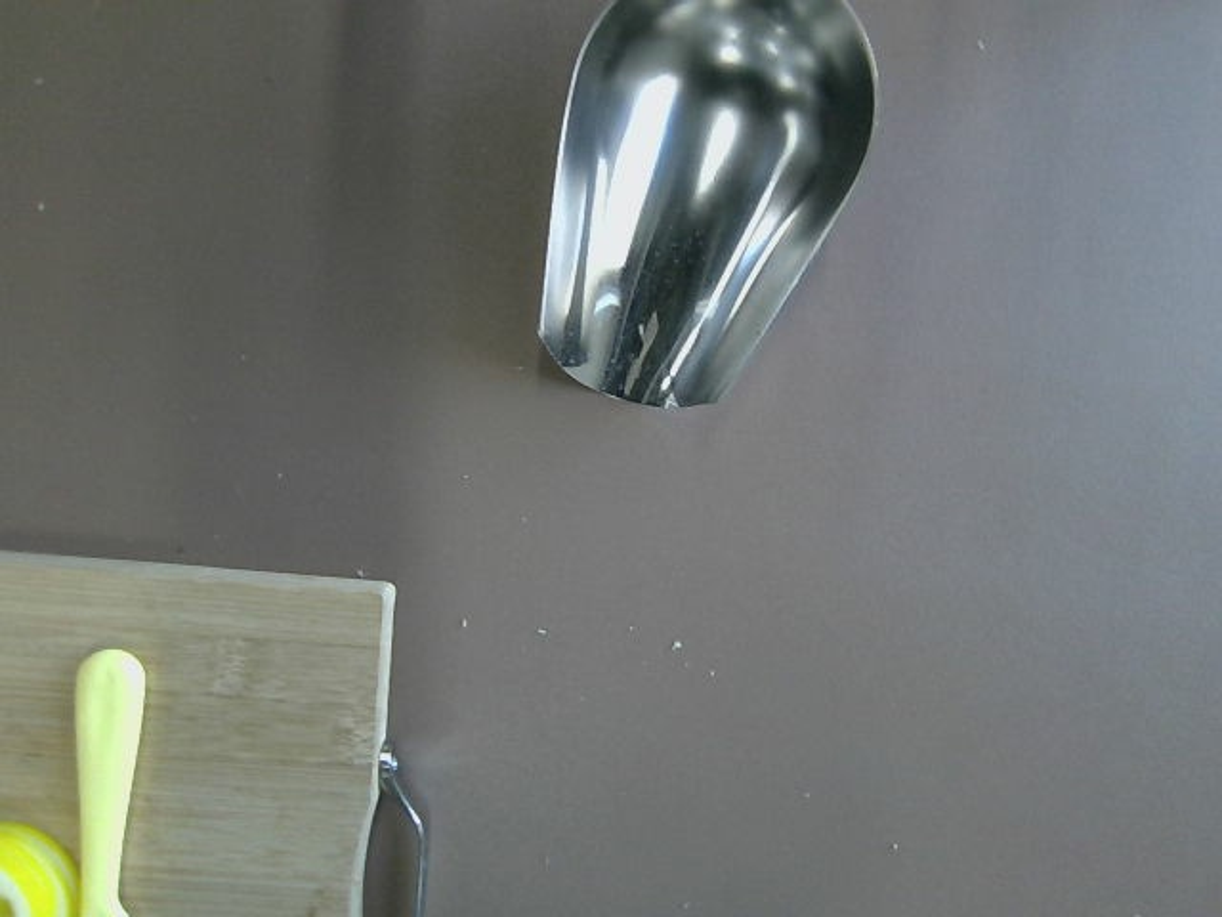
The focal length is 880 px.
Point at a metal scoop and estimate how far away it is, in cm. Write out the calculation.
Pixel: (718, 119)
Endpoints: (556, 175), (834, 215)
Apparent size = √((834 − 556)² + (215 − 175)²) = 281 px
Actual size ≈ 9.4 cm
Depth = focal length × actual size / apparent size = 880 × 9.4 / 281 = 29.4 cm
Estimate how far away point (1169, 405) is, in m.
0.34
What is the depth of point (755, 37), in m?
0.28
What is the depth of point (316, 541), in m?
0.32
